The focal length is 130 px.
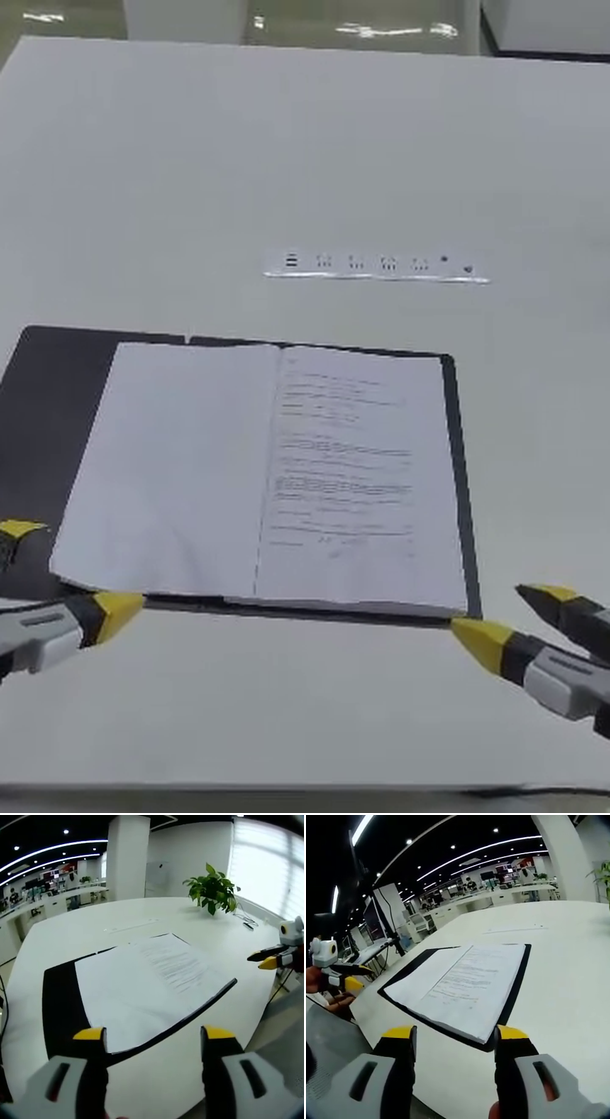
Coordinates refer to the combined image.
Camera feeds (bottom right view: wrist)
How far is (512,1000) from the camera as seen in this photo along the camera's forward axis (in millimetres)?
224

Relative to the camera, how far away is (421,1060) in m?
0.177

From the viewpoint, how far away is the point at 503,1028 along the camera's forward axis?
9.4 cm

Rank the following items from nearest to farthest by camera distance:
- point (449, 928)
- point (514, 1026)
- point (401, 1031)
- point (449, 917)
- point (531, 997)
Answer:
point (401, 1031) < point (514, 1026) < point (531, 997) < point (449, 928) < point (449, 917)

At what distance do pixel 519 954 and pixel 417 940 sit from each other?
11.793 feet

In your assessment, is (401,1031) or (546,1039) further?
(546,1039)

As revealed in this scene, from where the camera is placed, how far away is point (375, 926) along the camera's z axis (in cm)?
62.8

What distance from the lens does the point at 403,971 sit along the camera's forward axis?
1.750 ft

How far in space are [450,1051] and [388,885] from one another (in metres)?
5.514

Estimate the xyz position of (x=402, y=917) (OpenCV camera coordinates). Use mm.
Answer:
(-1878, -1717, 4091)

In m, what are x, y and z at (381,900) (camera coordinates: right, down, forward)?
(-2.593, -2.329, 3.654)

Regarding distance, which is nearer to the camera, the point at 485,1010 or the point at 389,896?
the point at 485,1010

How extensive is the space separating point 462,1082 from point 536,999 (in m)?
0.182

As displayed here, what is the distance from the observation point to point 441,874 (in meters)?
4.908

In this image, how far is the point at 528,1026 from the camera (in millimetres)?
169

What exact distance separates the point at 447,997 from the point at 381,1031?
0.638 feet

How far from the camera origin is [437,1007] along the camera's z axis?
10.39 inches

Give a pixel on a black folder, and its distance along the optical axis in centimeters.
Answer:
(513, 986), 25.1 centimeters
